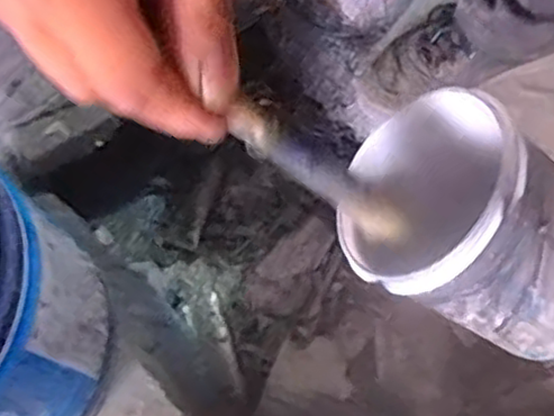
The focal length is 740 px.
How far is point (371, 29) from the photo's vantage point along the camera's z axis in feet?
2.755

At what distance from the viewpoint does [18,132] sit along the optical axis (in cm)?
87.7

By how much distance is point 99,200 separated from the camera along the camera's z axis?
3.484 feet

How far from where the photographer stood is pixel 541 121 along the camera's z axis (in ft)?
2.575

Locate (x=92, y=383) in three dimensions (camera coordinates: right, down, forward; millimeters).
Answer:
(-163, 156, 692)

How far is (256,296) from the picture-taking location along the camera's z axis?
38.82 inches

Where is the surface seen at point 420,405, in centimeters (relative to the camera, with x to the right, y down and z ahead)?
(18.3, 24.5, 93.4)

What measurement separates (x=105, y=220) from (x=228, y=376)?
30.4 cm

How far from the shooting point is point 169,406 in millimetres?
745

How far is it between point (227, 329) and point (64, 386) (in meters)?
0.377

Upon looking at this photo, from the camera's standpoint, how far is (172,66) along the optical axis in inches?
8.79

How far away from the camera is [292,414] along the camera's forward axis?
36.24 inches

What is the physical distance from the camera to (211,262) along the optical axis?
105.2 centimetres

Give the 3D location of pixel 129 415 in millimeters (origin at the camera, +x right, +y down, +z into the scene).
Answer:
(-140, 198, 745)
